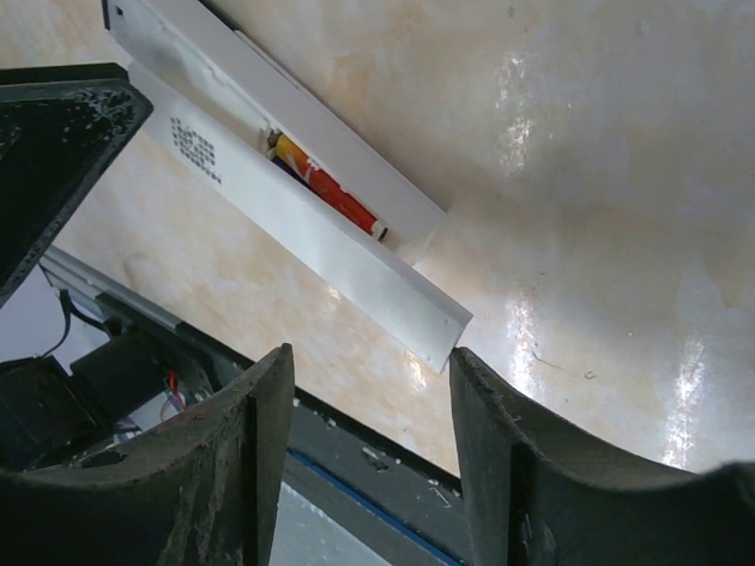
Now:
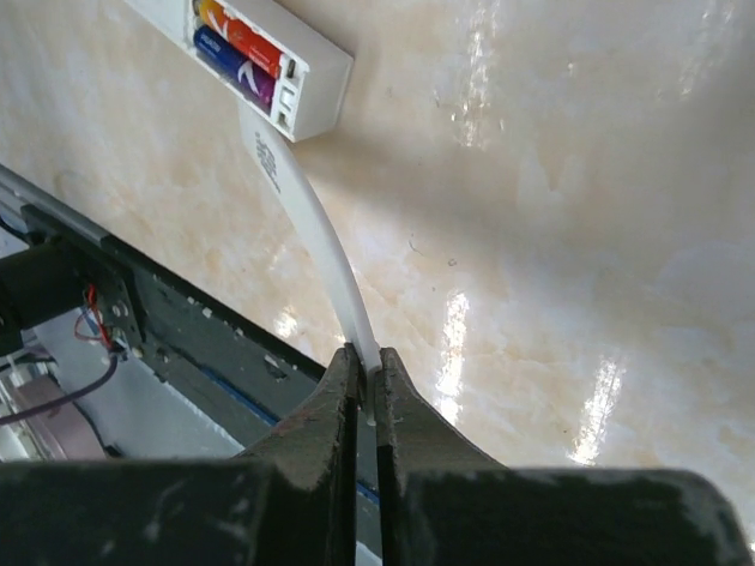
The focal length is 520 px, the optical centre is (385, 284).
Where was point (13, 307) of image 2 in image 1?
[101, 405]
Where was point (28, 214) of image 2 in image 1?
[102, 303]
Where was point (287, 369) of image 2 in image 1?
[388, 462]
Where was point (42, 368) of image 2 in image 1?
[130, 435]
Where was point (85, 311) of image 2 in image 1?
[169, 396]
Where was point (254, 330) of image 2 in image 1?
[349, 422]
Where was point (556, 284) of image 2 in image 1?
[738, 408]
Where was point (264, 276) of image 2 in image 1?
[355, 372]
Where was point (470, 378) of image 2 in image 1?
hidden
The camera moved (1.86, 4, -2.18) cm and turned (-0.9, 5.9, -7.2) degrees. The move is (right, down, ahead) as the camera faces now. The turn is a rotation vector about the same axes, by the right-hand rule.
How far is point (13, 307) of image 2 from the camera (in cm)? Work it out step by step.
Same point in image 1: (101, 405)
Lens distortion: small
Without the rotation = (101, 405) rotated by (0.9, -5.9, 7.2) degrees = (15, 362)
Shift in y = 362 - 307 = 55 px
Pixels from centre = 362 - 284 = 78 px
Depth = (focal length · move down - pixels from centre · move ahead) / shift = (520 · 4 - 78 · (-2.18)) / 55 = (2080 - (-170.04)) / 55 = 2250.04 / 55 = 40.9 cm
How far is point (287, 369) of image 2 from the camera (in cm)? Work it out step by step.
Same point in image 1: (388, 462)
Lens distortion: small
Without the rotation = (388, 462) rotated by (0.9, -5.9, 7.2) degrees = (313, 450)
Shift in y = 450 - 369 = 81 px
Pixels from centre = 450 - 284 = 166 px
Depth = (focal length · move down - pixels from centre · move ahead) / shift = (520 · 4 - 166 · (-2.18)) / 81 = (2080 - (-361.88)) / 81 = 2441.88 / 81 = 30.1 cm
